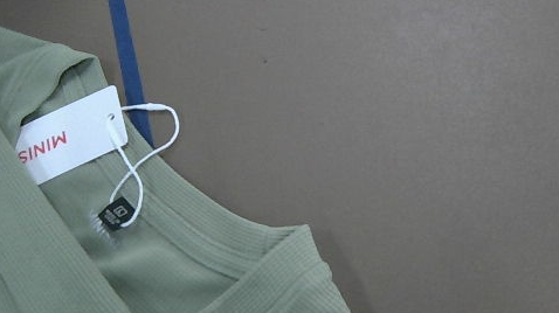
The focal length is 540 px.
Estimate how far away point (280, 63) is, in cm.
28.4
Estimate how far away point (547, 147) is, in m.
0.235
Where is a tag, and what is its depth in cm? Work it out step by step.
Position in the image: (66, 138)
Opposite edges: (20, 159), (121, 113)
Size in pixels = sqrt((121 - 20)**2 + (159 - 113)**2) = 111 px
Actual size ~ 6.0 cm
Depth = focal length * actual size / size in pixels = 540 * 6.0 / 111 = 29.2 cm
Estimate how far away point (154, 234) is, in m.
0.257
